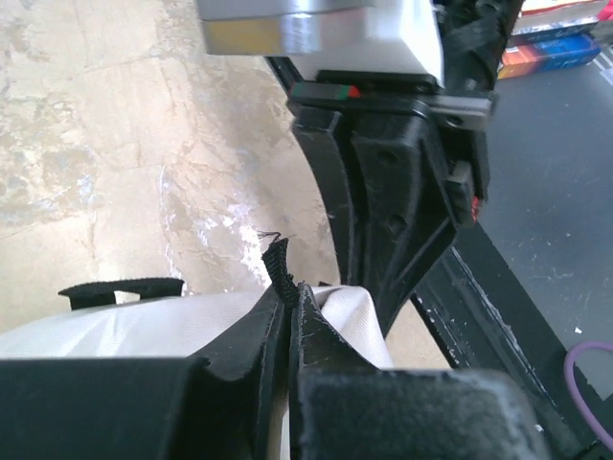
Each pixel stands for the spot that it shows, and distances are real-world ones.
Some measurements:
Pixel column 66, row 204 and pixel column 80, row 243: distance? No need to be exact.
Best guess: 4 centimeters.
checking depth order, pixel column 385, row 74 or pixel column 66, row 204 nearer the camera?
pixel column 385, row 74
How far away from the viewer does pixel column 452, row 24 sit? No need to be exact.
Its depth is about 16 centimeters.
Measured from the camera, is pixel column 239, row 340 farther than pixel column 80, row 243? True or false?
False
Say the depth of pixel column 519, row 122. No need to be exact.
It's roughly 49 centimeters from the lens.
